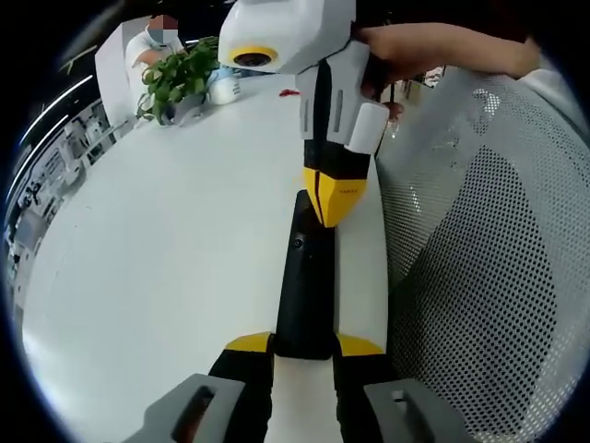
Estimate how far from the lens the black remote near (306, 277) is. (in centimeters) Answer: 14.3 cm
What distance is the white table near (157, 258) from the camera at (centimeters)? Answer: 16.2 cm
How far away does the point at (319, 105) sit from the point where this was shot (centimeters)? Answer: 11.3 cm
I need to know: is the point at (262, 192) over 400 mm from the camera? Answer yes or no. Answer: no
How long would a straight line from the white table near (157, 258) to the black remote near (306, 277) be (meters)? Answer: 0.159 m
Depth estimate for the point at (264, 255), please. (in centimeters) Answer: 16.6 cm
